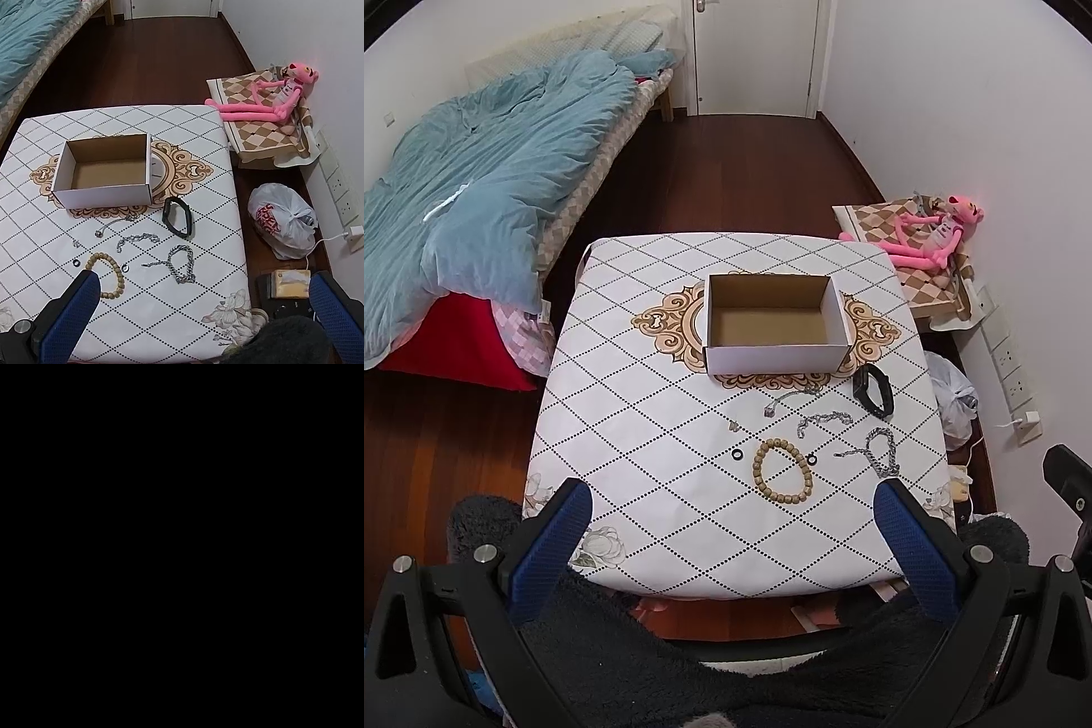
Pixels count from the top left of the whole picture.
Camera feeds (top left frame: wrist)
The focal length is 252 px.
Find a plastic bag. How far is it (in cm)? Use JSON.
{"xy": [283, 221], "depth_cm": 76.6}
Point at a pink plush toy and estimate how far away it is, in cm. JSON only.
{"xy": [290, 92], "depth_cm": 83.7}
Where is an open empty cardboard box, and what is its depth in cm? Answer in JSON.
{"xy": [104, 171], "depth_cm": 48.9}
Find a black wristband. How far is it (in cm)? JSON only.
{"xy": [178, 217], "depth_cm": 45.6}
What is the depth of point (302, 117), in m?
0.87
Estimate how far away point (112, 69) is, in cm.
142.4
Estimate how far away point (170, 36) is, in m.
1.73
